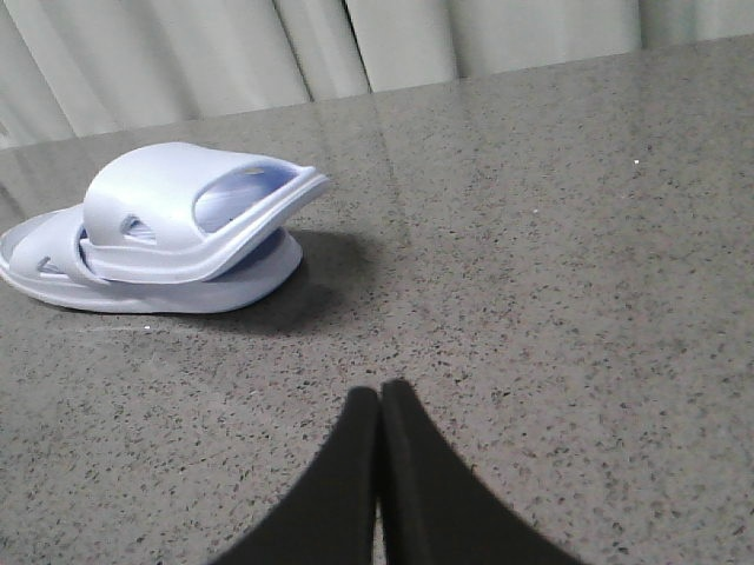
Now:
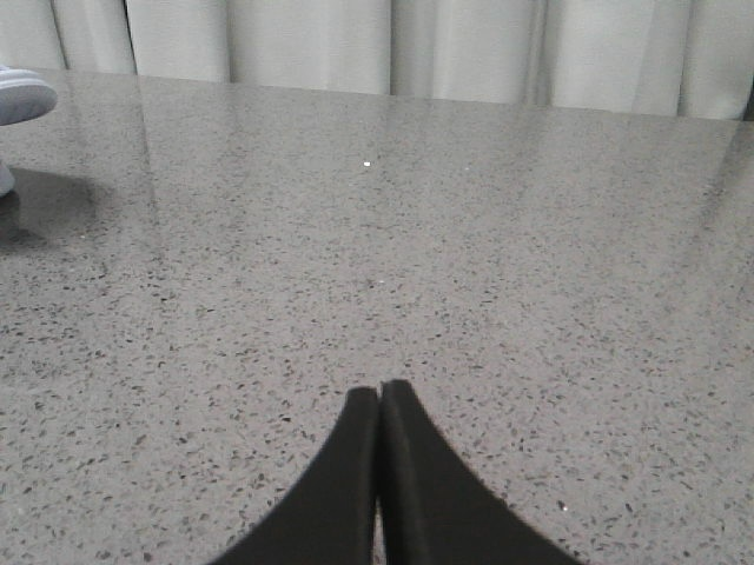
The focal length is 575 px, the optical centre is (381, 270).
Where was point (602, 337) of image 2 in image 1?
out of view
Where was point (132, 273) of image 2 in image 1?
[421, 349]
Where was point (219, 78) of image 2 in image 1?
[449, 76]
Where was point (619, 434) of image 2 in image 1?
out of view
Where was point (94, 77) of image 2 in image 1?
[337, 105]
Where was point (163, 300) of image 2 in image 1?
[456, 381]
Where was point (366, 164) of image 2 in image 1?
[636, 162]
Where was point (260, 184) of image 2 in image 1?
[520, 213]
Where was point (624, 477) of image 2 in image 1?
out of view
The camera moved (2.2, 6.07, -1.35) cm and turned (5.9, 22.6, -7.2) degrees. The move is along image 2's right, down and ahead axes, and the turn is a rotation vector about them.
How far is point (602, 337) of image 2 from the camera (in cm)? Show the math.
In image 1: out of view, so can't triangulate
Estimated depth: about 25.1 cm
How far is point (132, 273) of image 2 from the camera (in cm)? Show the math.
In image 1: (421, 349)
Lens distortion: small
Without the rotation = (421, 349) rotated by (-5.9, -22.6, 7.2) degrees = (171, 407)
Parallax in y = 407 - 273 = 134 px
Pixels from centre = 407 - 270 = 137 px
Depth = (focal length * move down - pixels from centre * move ahead) / parallax = (575 * 6.07 - 137 * (-1.35)) / 134 = (3490.25 - (-184.95)) / 134 = 3675.2 / 134 = 27.4 cm
